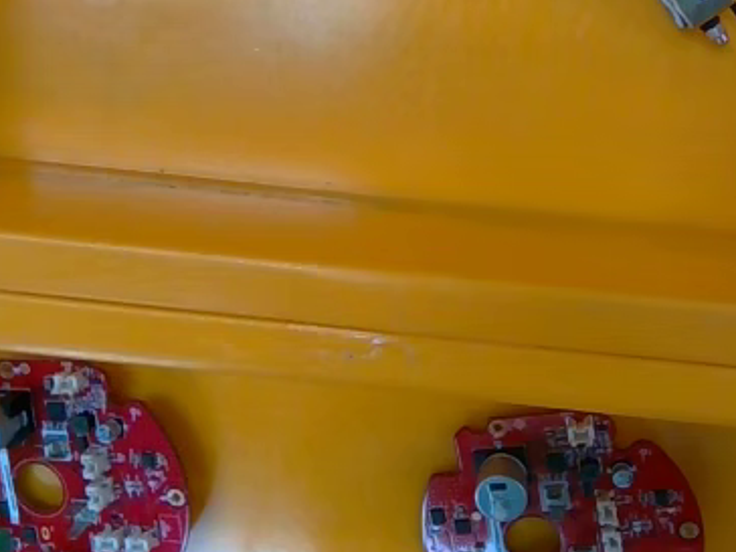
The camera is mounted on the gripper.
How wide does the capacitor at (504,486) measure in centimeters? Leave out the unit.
1.5

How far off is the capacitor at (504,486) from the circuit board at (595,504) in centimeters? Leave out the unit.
3.4

